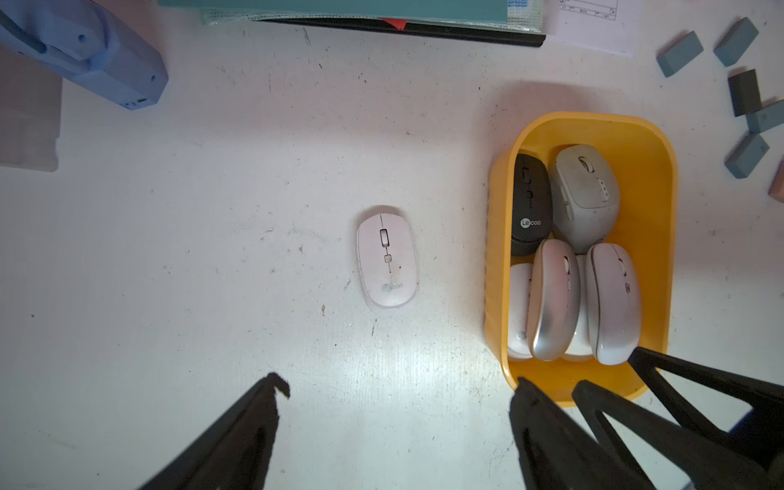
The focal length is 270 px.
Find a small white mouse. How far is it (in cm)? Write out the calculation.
Position in the image: (385, 242)
Edge pixels: (359, 263), (416, 257)
Span in pixels = sqrt((416 - 359)**2 + (263 - 257)**2) = 57 px
Real span ~ 5.6 cm
Depth = focal length * real span / span in pixels = 270 * 5.6 / 57 = 26.5 cm
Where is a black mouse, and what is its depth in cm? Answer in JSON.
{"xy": [532, 198], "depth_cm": 27.3}
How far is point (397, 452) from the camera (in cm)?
30.4
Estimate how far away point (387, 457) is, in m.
0.303
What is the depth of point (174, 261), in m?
0.271
